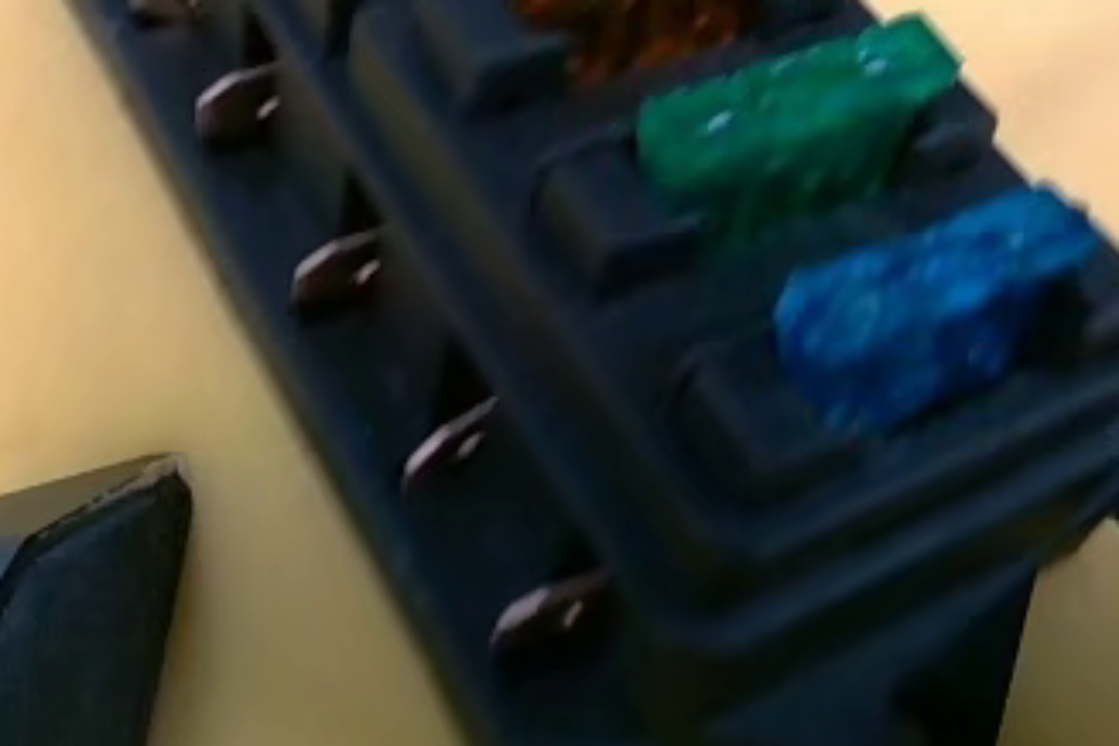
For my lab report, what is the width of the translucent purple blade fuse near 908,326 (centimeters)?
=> About 1 cm.
